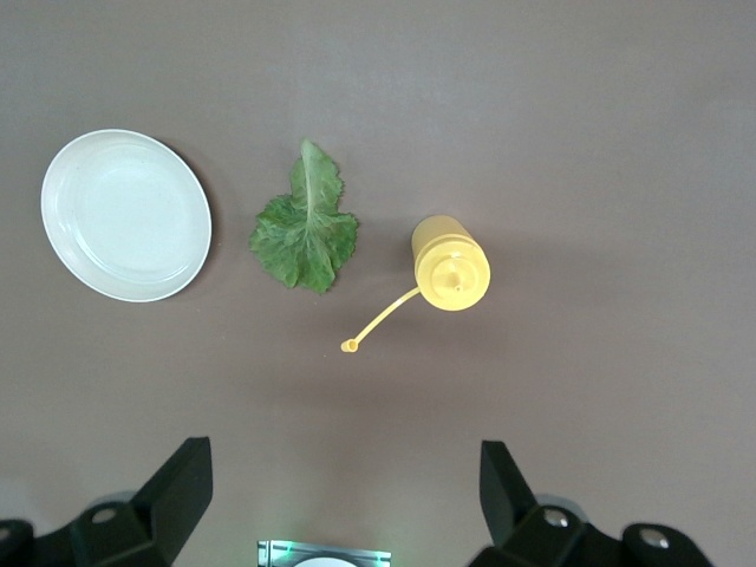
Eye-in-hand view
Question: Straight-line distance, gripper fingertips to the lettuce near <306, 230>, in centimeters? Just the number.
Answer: 38.7

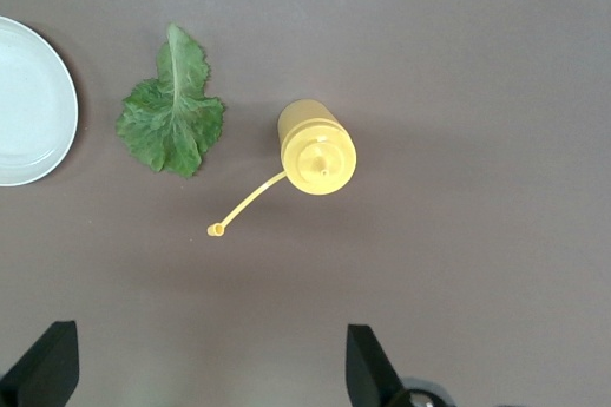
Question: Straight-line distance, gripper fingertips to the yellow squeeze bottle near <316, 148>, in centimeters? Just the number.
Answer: 23.2

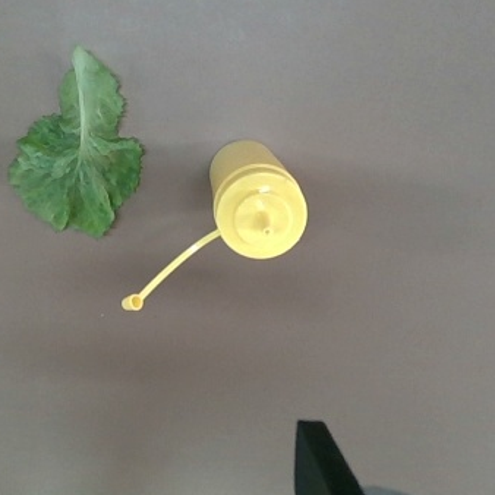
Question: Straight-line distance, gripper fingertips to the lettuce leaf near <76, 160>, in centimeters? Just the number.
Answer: 38.7

